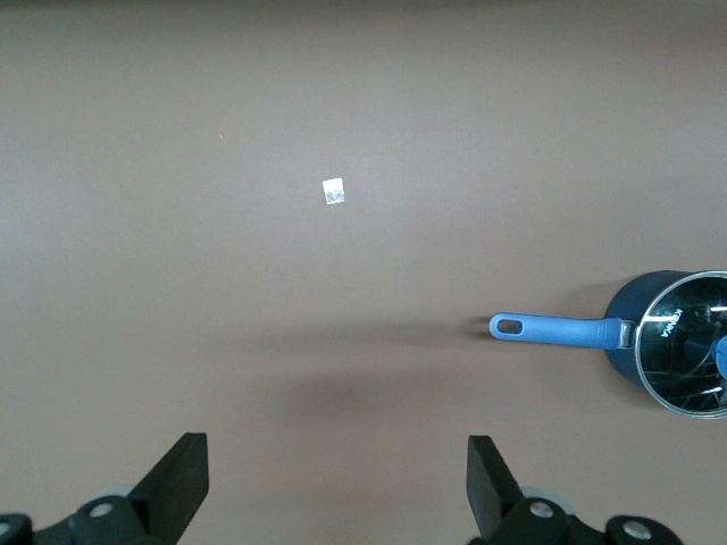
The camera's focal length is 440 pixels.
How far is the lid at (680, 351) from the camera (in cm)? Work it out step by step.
True span ≈ 15.6 cm
Edges: (680, 281), (680, 412)
Span in the image = 412 − 281 = 131 px
Distance from the camera = focal length × true span ÷ span in the image = 440 × 15.6 ÷ 131 = 52.4 cm
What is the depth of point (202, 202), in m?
0.561
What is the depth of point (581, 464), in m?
0.594
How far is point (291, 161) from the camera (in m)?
0.556
